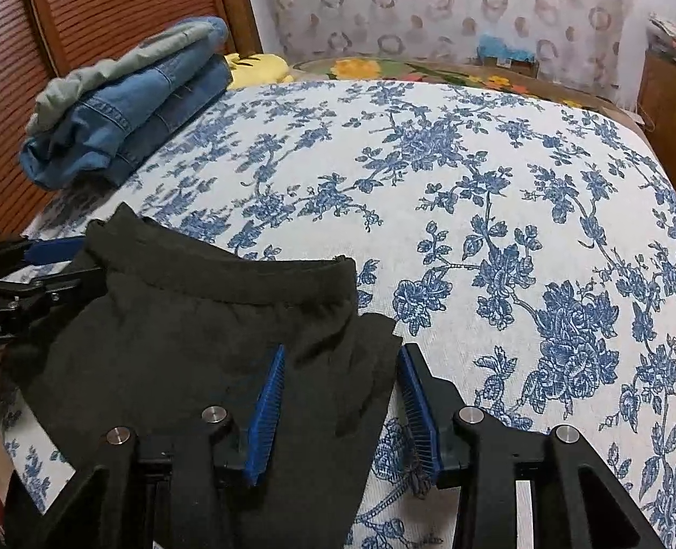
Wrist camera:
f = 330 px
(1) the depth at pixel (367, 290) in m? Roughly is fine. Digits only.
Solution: 0.17
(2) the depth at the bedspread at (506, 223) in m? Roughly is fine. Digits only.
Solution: 0.18
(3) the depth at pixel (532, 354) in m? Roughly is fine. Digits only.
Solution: 0.13
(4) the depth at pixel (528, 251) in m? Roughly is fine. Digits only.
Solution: 0.16
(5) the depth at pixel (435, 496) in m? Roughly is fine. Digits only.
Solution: 0.10
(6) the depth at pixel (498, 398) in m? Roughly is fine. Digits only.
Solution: 0.12
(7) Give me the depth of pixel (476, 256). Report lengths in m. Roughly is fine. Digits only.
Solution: 0.17
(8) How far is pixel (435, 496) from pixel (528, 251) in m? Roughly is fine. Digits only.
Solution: 0.13
